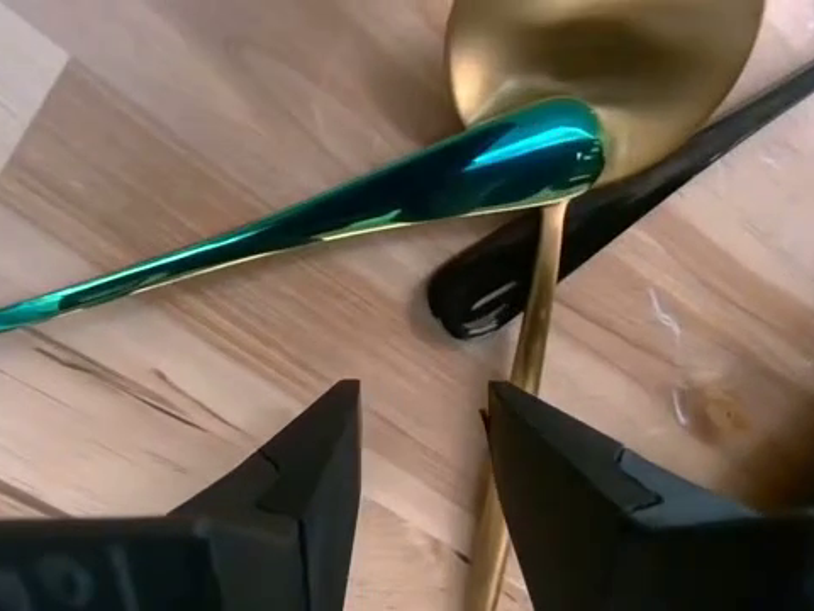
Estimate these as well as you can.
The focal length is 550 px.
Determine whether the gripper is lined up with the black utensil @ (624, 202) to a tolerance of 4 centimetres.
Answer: Nope.
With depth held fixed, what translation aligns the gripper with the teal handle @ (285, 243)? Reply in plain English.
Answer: It needs 2.9 centimetres to the left and 2.9 centimetres up.
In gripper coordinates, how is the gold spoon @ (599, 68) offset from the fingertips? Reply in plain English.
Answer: Travel 2.7 centimetres to the right, 6.1 centimetres up and 0.7 centimetres forward.
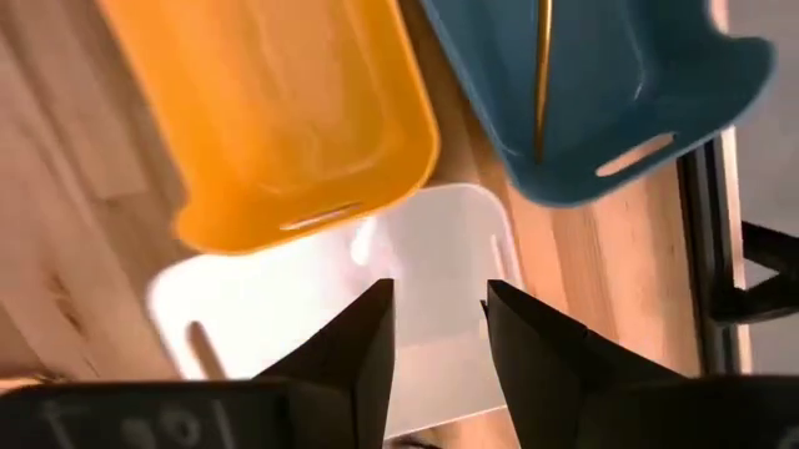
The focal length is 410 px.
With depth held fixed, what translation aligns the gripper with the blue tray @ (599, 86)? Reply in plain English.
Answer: It needs 11.6 centimetres to the right and 4.7 centimetres up.
